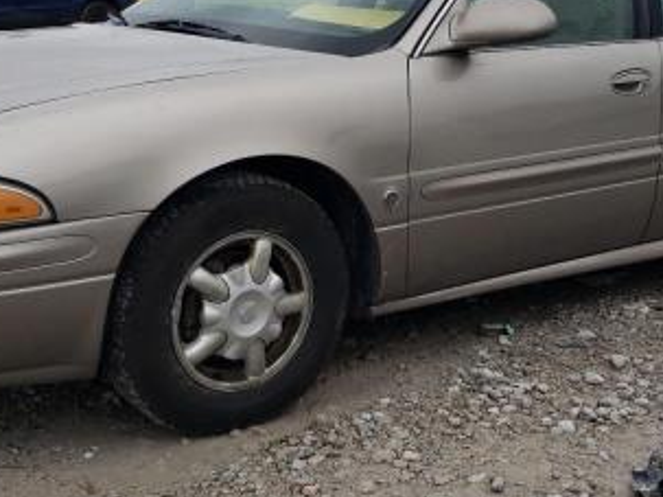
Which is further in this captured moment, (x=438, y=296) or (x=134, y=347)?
(x=438, y=296)

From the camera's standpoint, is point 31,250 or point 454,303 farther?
point 454,303

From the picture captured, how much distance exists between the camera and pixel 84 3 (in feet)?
52.1

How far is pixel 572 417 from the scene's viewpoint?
126 inches

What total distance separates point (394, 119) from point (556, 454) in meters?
1.04

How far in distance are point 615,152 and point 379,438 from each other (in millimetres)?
1360

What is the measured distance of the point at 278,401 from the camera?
3105 millimetres

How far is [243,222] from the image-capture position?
2.90m

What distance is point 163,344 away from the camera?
2825 millimetres

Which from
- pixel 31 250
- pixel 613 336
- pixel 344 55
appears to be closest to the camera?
pixel 31 250

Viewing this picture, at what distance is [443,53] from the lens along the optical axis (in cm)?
327

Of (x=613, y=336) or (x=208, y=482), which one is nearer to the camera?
(x=208, y=482)

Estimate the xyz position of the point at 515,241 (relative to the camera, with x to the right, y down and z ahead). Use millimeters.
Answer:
(598, -22, 3554)

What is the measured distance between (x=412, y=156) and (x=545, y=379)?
856 millimetres

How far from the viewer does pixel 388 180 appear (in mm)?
3175

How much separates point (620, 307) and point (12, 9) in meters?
13.0

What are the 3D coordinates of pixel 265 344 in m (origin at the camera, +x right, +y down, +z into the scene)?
(-0.18, 0.27, 3.06)

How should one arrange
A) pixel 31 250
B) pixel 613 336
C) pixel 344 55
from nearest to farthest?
pixel 31 250 → pixel 344 55 → pixel 613 336

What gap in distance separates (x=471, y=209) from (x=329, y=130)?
0.59 m

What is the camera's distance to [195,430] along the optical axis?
9.77 feet

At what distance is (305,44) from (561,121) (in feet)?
2.88

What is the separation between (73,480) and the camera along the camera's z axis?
283 cm

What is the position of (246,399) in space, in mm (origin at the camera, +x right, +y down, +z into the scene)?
(-233, 412, 3030)
